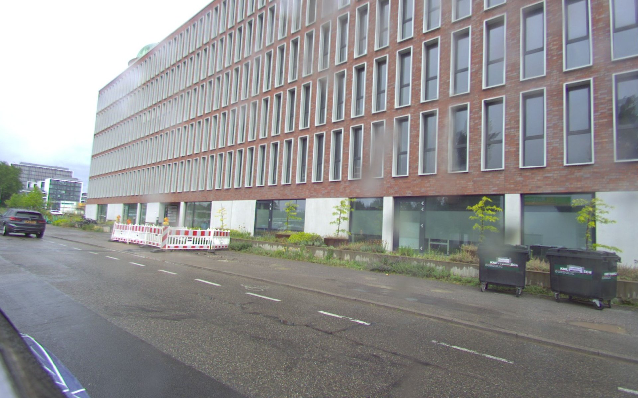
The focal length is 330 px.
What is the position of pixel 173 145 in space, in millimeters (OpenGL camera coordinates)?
(-14135, 5115, -33323)

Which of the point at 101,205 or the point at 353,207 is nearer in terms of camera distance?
the point at 353,207

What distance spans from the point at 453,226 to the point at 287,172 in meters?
11.3

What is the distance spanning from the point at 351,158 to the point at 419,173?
4.22m

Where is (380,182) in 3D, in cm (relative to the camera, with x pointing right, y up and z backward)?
(334, 73, -1664)

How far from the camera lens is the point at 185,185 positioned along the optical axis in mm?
30879

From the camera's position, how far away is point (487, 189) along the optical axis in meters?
13.3

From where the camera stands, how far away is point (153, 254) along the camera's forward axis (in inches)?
528

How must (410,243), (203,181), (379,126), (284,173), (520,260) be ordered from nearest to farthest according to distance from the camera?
1. (520,260)
2. (410,243)
3. (379,126)
4. (284,173)
5. (203,181)

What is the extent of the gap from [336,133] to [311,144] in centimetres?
173

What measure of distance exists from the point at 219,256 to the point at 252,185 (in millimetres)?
7396

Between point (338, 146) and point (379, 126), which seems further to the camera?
point (338, 146)

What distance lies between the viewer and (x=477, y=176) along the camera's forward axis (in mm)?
13630

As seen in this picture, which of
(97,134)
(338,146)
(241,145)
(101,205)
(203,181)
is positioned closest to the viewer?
(338,146)

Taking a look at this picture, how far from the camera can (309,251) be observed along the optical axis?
15.2 metres

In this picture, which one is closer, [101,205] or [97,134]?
[101,205]

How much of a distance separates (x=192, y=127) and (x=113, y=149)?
22.3m

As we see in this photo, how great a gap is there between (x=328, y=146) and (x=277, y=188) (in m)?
4.75

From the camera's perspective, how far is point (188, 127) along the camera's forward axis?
31462 millimetres

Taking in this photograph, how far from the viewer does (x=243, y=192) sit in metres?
24.5

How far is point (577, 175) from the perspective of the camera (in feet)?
37.5

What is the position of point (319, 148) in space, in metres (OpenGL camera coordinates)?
(0.32, 2.92, -20.26)

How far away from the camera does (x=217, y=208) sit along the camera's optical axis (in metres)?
26.6
